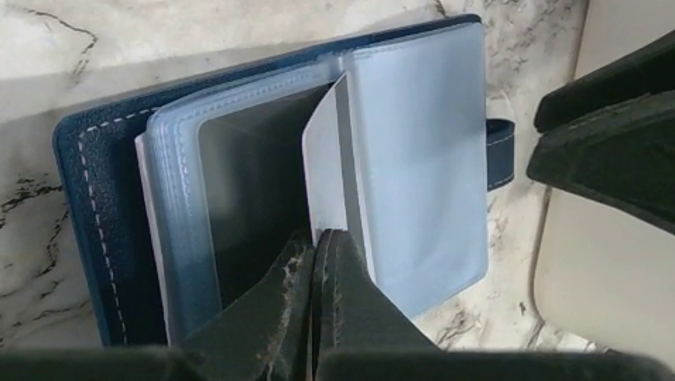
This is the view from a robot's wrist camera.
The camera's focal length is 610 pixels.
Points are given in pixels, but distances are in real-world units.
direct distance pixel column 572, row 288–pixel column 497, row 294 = 3.6 cm
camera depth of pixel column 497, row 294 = 27.8 cm
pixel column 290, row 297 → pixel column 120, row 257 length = 4.4 cm
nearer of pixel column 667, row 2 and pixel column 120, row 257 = pixel column 120, row 257
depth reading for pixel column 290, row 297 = 10.0 cm
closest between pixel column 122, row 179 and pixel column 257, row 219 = pixel column 122, row 179
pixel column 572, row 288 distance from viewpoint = 28.0 cm
